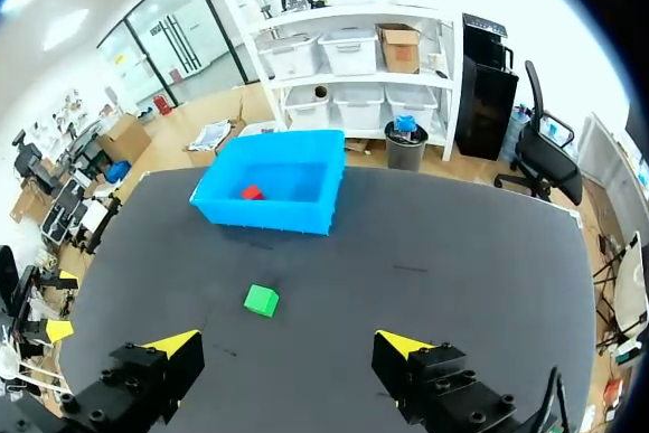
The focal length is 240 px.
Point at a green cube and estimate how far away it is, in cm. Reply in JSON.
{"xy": [261, 301], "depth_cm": 28.2}
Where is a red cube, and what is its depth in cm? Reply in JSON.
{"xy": [252, 193], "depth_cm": 37.4}
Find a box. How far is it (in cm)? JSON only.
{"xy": [261, 218], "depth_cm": 34.4}
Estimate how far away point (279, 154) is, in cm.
42.1
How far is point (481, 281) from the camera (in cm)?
24.1
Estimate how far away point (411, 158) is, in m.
1.122
